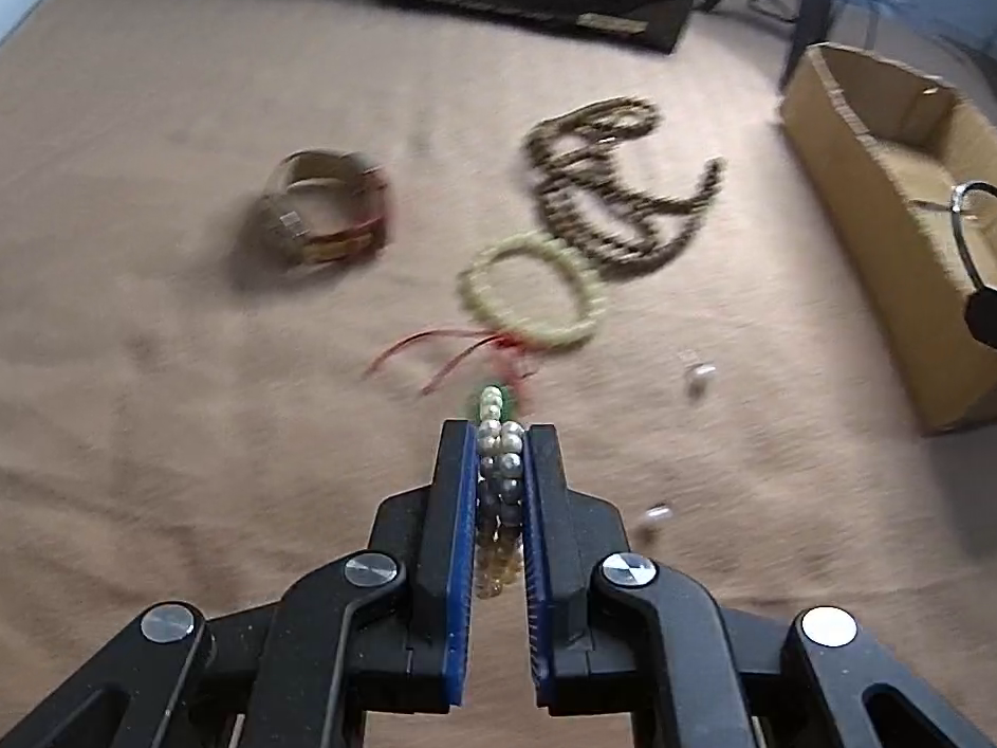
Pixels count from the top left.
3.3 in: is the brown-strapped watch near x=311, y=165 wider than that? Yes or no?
no

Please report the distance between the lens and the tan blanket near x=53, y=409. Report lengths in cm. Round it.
21 cm

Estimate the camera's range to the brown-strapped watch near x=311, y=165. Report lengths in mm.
299 mm

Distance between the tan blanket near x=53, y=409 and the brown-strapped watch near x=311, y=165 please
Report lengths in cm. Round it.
16 cm

